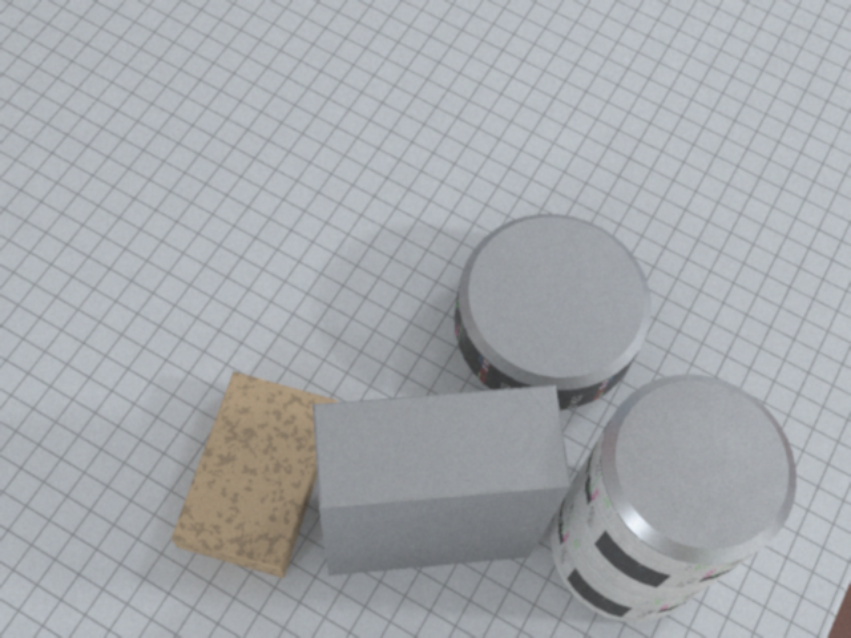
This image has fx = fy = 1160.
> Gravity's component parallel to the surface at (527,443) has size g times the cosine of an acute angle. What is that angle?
90°.
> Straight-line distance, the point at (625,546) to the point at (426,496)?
7.0 centimetres.
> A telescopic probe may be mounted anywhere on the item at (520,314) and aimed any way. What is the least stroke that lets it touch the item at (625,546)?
3.0 centimetres.
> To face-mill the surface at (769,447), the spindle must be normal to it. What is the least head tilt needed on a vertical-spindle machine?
0°.
